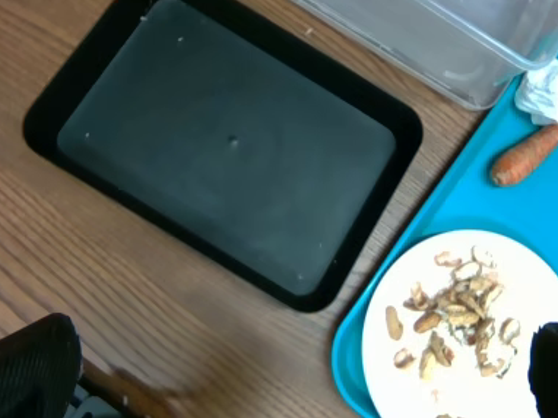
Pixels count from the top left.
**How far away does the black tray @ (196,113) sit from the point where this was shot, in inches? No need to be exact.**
Approximately 16 inches

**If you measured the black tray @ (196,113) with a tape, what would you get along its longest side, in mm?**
Approximately 274 millimetres

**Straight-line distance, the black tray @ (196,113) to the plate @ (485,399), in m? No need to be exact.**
Approximately 0.33 metres

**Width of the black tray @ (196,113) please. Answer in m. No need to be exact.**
Approximately 0.19 metres

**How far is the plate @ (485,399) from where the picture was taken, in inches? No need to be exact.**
Approximately 15 inches

